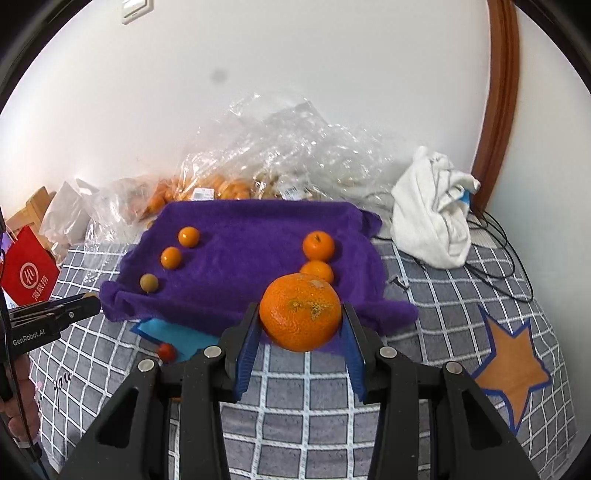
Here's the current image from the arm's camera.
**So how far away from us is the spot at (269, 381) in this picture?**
~201mm.

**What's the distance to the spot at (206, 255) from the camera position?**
~320mm.

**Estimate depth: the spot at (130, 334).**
~227mm.

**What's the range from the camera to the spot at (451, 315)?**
~236mm.

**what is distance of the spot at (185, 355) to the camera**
~217mm.

